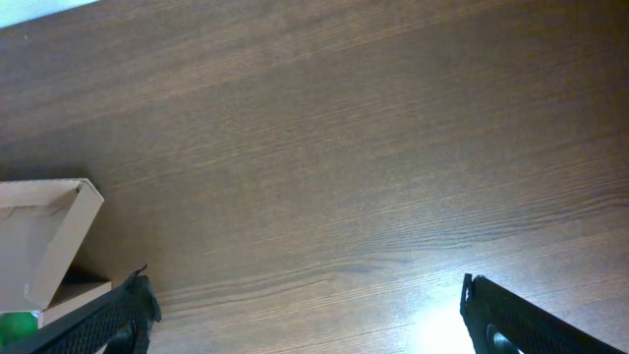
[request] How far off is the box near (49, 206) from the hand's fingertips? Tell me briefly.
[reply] About 0.448 metres from the box near (49, 206).
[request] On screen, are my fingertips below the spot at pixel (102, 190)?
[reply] Yes.
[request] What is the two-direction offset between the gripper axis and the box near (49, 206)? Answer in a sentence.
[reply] It's 0.332 metres to the left and 0.130 metres down.
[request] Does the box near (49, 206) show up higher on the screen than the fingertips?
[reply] Yes.
